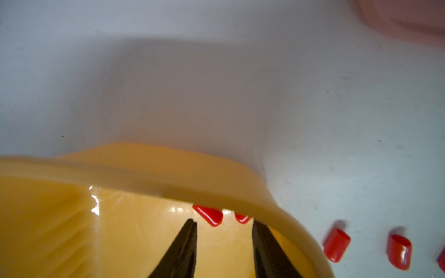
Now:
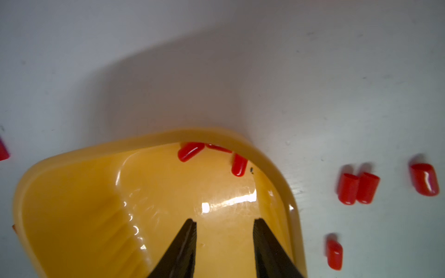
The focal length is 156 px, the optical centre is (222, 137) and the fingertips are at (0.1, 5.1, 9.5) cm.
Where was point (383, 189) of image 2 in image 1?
[361, 251]
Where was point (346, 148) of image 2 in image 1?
[340, 203]
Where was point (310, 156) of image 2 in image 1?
[306, 201]
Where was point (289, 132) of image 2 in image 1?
[292, 170]
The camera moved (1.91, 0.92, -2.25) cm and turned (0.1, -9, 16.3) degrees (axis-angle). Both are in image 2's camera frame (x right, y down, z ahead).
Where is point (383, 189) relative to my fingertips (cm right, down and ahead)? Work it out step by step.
In image 1: (361, 251)
Lens distortion: small
Corrected for the turn = (361, 251) rotated by (-0.1, 9, -16.3) degrees = (447, 218)
Shift in x = 447 - 383 = 64 px
Pixels from centre = 447 - 222 = 225 px
Depth = (focal length × move right - pixels from centre × move ahead) / shift = (156 × 1.91 - 225 × (-2.25)) / 64 = (297.96 - (-506.25)) / 64 = 804.21 / 64 = 12.6 cm
Right of the camera ≈ 13.0 cm
Down from the camera ≈ 3.9 cm
From the fingertips = (right, down, depth) - fingertips = (13.0, 3.9, 12.6) - (0.1, 5.1, 9.5) = (12.9, -1.2, 3.1) cm
Between the fingers? no
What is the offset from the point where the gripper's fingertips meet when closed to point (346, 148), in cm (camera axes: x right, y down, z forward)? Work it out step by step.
In image 1: (340, 203)
Lens distortion: small
Corrected for the turn = (340, 203) rotated by (-0.1, 9, -16.3) degrees = (401, 169)
Shift in x = 401 - 346 = 55 px
Pixels from centre = 401 - 222 = 179 px
Depth = (focal length × move right - pixels from centre × move ahead) / shift = (156 × 1.91 - 179 × (-2.25)) / 55 = (297.96 - (-402.75)) / 55 = 700.71 / 55 = 12.7 cm
Right of the camera = (x - centre x) × depth / focal length = (346 - 222) × 12.7 / 156 = 10.1 cm
Down from the camera = (y - centre y) × depth / focal length = (148 - 137) × 12.7 / 156 = 0.9 cm
From the fingertips = (right, down, depth) - fingertips = (10.1, 0.9, 12.7) - (0.1, 5.1, 9.5) = (10.0, -4.2, 3.2) cm
Between the fingers? no
